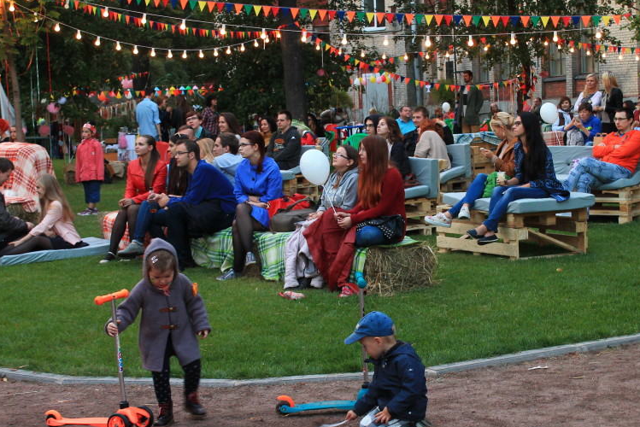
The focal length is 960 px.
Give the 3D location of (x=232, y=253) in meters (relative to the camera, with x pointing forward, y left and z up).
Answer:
(10.91, 0.98, -0.45)

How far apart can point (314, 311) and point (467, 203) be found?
3146mm

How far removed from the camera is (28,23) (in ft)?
62.6

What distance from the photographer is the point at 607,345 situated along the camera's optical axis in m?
7.24

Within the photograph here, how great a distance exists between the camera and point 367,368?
676 cm

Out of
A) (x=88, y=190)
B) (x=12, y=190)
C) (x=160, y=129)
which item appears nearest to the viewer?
(x=12, y=190)

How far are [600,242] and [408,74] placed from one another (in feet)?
106

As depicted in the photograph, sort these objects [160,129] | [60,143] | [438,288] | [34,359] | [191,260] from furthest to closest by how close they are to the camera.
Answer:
[60,143], [160,129], [191,260], [438,288], [34,359]

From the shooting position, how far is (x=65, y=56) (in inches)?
1043

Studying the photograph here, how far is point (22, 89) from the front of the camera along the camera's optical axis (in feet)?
86.8

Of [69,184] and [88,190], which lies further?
[69,184]

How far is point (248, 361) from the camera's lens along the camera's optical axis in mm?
7315

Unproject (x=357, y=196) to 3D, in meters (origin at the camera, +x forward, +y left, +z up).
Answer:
(9.74, -0.38, 0.17)

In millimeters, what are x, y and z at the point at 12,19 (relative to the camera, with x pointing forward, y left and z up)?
(20080, 6349, 4015)

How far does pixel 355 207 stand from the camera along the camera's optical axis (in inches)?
378

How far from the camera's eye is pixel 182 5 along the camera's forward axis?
59.8 ft

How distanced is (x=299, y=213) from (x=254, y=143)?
1.01m

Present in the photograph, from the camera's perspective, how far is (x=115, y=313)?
587 centimetres

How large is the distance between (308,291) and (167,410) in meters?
3.82

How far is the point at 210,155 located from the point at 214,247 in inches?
57.0

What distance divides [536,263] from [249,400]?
16.5ft

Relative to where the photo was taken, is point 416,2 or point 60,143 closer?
point 416,2

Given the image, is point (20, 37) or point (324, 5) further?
point (324, 5)
